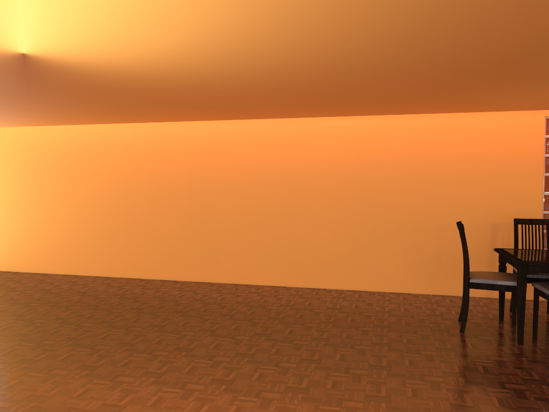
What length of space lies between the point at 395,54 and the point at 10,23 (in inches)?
65.7

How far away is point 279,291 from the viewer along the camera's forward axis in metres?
4.84

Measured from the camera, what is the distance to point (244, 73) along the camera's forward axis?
2697 millimetres

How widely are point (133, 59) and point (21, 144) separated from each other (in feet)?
13.5

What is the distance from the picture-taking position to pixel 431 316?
3929mm

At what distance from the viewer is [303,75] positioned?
8.98 ft

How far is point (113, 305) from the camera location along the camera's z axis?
14.0 ft

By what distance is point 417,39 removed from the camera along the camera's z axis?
2058 mm

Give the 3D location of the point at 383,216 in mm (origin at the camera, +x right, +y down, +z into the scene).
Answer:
(1090, 105, 4774)

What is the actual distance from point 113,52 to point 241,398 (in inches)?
71.6

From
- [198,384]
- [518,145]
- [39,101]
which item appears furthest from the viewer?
[518,145]

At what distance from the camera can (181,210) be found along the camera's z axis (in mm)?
5297

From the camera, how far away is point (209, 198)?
521cm

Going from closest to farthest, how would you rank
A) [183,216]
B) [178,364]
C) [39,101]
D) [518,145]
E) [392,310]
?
[178,364], [39,101], [392,310], [518,145], [183,216]

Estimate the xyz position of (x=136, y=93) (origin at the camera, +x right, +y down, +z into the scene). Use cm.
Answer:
(-95, -78, 328)

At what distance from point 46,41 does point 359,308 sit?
10.3 ft

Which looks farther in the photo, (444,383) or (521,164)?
(521,164)

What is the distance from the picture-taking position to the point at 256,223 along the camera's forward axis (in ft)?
16.7

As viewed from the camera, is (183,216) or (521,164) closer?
(521,164)

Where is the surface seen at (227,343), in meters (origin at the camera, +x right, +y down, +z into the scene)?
(-0.33, 0.94, 3.26)

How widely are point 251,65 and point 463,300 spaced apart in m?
2.52

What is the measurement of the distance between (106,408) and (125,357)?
69 cm

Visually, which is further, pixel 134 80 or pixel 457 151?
pixel 457 151
